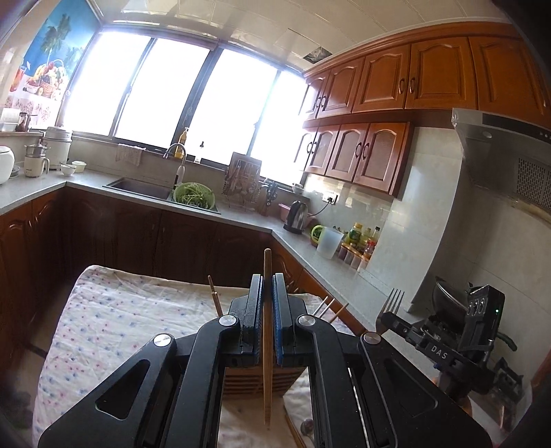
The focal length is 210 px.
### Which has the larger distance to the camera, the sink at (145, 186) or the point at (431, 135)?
My answer is the sink at (145, 186).

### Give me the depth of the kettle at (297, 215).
Approximately 1.52 meters.

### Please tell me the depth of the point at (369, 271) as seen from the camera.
I'd estimate 1.02 meters.

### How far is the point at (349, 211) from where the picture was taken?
It's roughly 1.55 meters from the lens.

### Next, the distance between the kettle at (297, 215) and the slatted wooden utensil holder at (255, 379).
Close to 1.31 meters.

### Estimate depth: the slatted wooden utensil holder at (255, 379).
Close to 0.28 meters.

